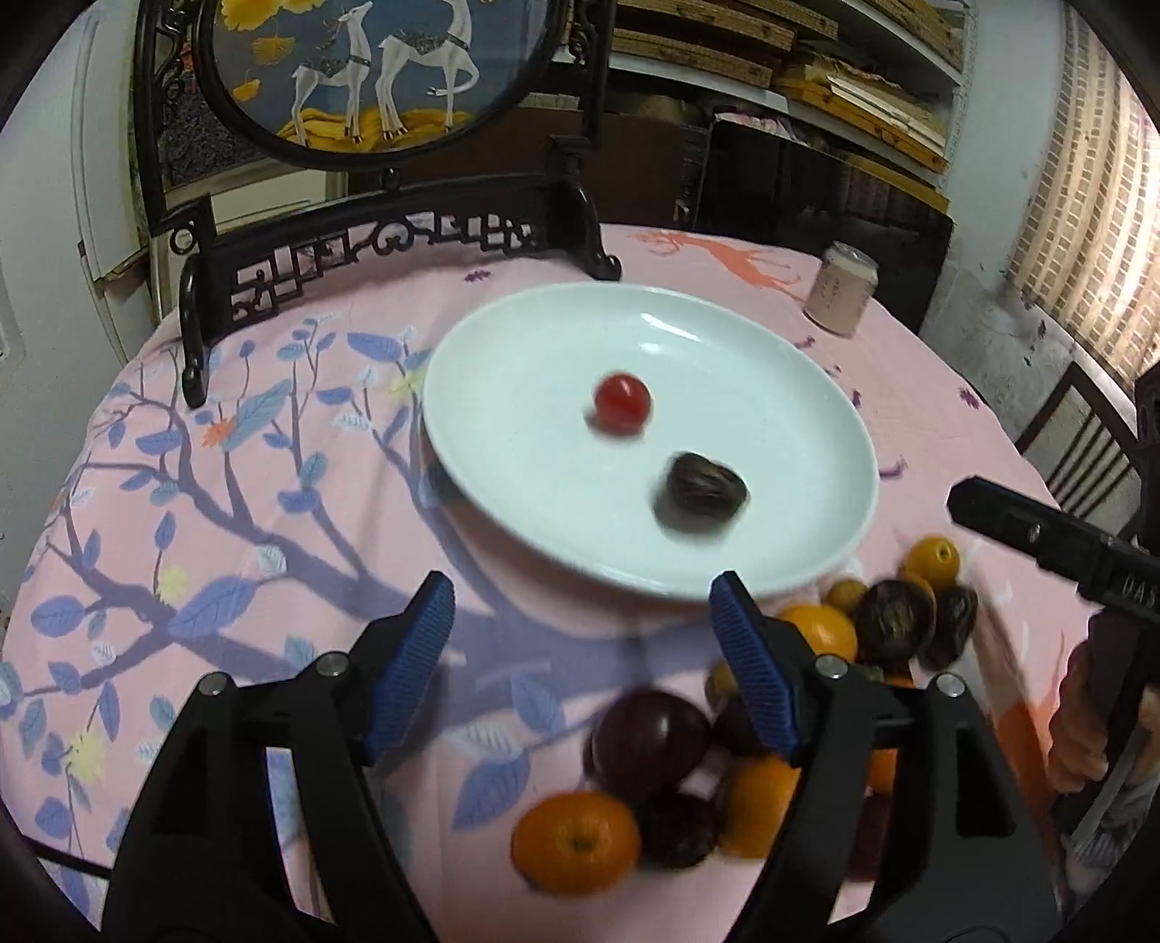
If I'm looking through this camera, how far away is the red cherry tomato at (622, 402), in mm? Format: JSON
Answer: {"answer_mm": 230}
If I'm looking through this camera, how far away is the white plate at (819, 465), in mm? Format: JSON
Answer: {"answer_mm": 241}
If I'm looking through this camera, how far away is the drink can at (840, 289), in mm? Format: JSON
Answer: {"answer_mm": 377}
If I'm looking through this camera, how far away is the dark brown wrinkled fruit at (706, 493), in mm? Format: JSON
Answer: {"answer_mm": 189}
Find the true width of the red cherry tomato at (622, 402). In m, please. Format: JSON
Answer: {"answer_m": 0.030}
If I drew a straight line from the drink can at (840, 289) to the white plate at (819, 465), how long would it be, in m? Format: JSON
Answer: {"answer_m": 0.256}
